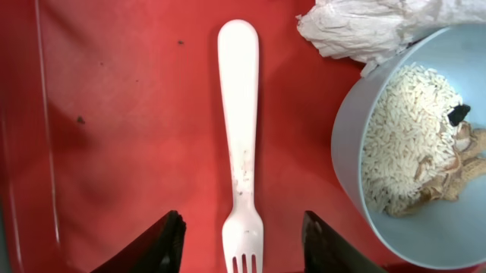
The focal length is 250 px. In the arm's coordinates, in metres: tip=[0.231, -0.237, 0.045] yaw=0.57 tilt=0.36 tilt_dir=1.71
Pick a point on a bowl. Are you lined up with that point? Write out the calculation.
Bowl: at (436, 238)
Going straight down, the gripper lands at: (228, 182)
Error right in the image ≈ 0.117 m
Error up in the image ≈ -0.029 m
Image right, in the arm's axes = (cos(yaw), sin(yaw)) = (cos(0.57), sin(0.57)) = (0.842, 0.540)
Image up, in the arm's axes = (-sin(yaw), cos(yaw)) = (-0.540, 0.842)
Move = error right × image right + error up × image up = 0.117 × (0.842, 0.540) + (-0.029) × (-0.540, 0.842) = (0.114, 0.039) m
Target = tip + move = (0.231, -0.237) + (0.114, 0.039) = (0.345, -0.198) m
Length of the move = √(0.114² + 0.039²) = 0.120 m
Lined up (within 0.02 m)? 0.120 ≥ 0.02, so no
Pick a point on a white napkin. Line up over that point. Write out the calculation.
White napkin: at (360, 29)
Going straight down, the gripper lands at: (228, 182)
Error right in the image ≈ 0.059 m
Error up in the image ≈ 0.082 m
Image right, in the arm's axes = (cos(yaw), sin(yaw)) = (cos(0.57), sin(0.57)) = (0.842, 0.540)
Image up, in the arm's axes = (-sin(yaw), cos(yaw)) = (-0.540, 0.842)
Move = error right × image right + error up × image up = 0.059 × (0.842, 0.540) + 0.082 × (-0.540, 0.842) = (0.005, 0.101) m
Target = tip + move = (0.231, -0.237) + (0.005, 0.101) = (0.236, -0.136) m
Length of the move = √(0.005² + 0.101²) = 0.101 m
Lined up before the move (within 0.02 m)? 0.101 ≥ 0.02, so no
